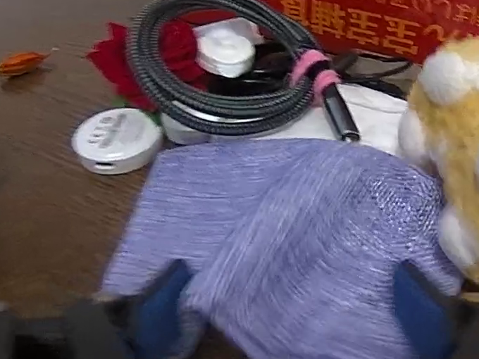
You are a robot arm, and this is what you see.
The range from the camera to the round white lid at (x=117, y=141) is 217 millimetres.
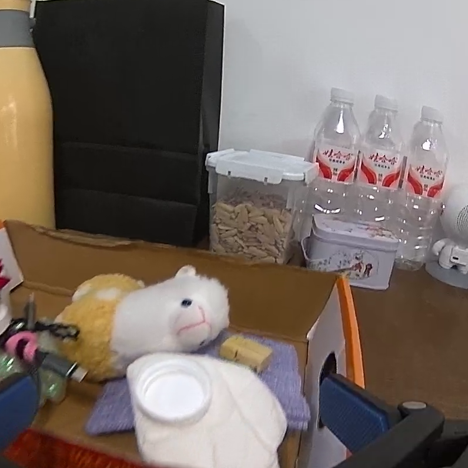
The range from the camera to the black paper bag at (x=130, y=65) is 482 millimetres.
